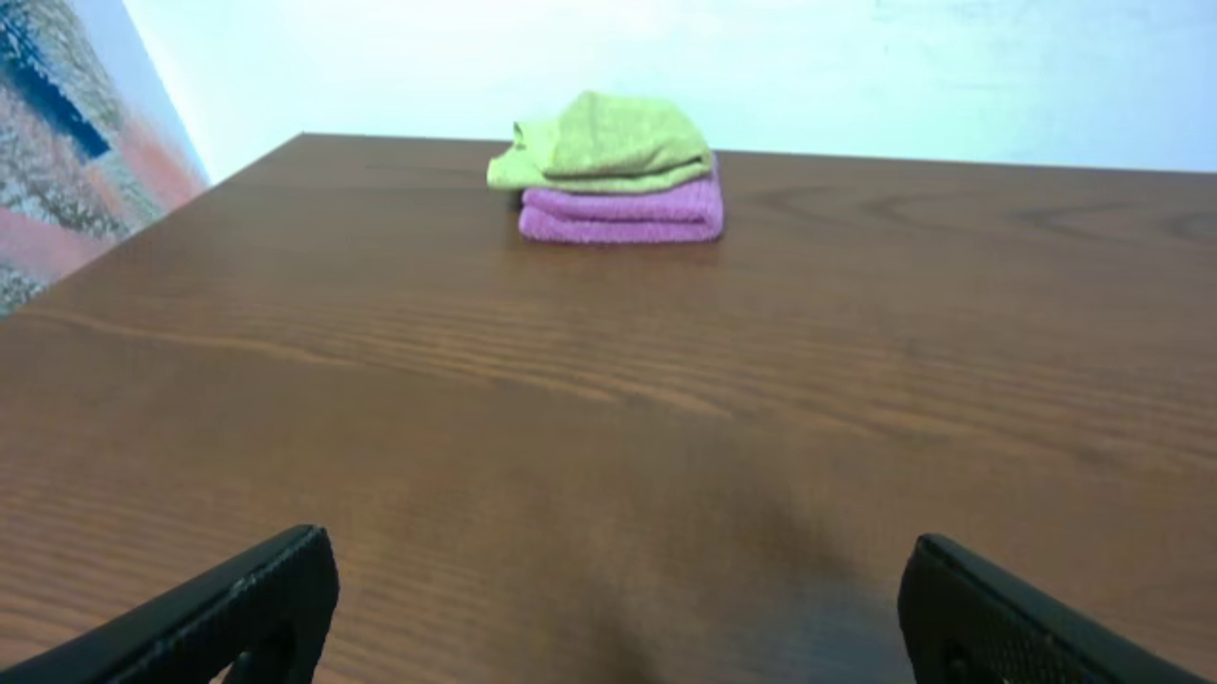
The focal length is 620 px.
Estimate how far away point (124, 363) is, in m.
0.382
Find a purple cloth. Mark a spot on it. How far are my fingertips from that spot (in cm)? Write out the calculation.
Where the fingertips would meet: at (606, 561), depth ≈ 9.5 cm
Purple cloth: at (674, 215), depth ≈ 44.1 cm
Ahead = object depth − fingertip depth = 44.1 − 9.5 = 34.6 cm
Right of the fingertips ≈ 4.5 cm
Down from the fingertips ≈ -12.5 cm
Total distance = √(ahead² + right² + down²) = √(34.6² + 4.5² + (-12.5)²) = 37.1 cm
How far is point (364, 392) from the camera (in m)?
0.350
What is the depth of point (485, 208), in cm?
51.9
